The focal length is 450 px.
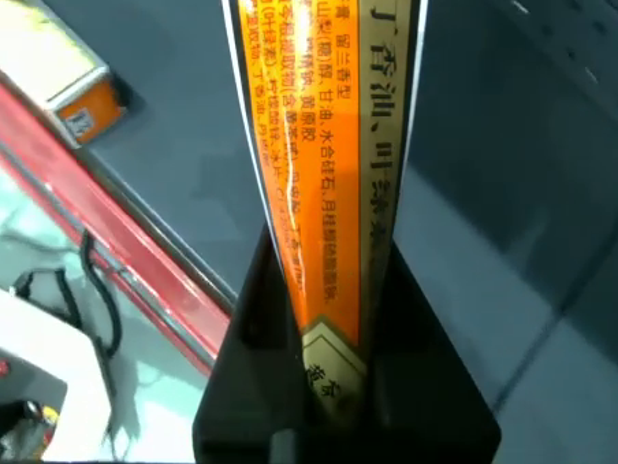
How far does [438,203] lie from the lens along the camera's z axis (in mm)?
295

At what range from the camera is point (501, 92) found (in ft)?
1.090

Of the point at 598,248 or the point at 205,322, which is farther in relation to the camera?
the point at 598,248

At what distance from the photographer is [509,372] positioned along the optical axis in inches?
10.91

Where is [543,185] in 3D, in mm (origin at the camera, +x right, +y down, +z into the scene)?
(160, -32, 321)

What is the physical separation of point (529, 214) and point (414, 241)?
0.089m

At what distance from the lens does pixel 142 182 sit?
24.9cm

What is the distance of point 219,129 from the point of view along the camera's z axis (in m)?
0.269

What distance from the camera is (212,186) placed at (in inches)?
10.18

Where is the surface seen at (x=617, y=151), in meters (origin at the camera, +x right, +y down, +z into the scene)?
(0.227, -0.060, 0.348)

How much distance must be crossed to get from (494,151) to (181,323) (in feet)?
0.773

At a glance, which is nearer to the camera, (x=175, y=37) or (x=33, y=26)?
(x=33, y=26)

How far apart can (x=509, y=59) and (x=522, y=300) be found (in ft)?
0.583

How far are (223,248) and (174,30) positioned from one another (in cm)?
14.4

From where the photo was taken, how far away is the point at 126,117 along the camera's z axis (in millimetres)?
256

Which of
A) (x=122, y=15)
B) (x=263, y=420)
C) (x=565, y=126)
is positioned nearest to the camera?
(x=263, y=420)

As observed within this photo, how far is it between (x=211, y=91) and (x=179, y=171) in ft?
0.187

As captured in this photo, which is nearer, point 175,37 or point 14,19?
point 14,19

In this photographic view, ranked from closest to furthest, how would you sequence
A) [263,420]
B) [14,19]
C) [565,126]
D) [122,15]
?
[263,420], [14,19], [122,15], [565,126]

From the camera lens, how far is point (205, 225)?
0.252 m

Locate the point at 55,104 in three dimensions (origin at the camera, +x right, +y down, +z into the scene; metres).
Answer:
(-0.118, -0.059, 0.201)

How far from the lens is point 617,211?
0.332m

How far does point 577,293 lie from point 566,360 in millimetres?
45
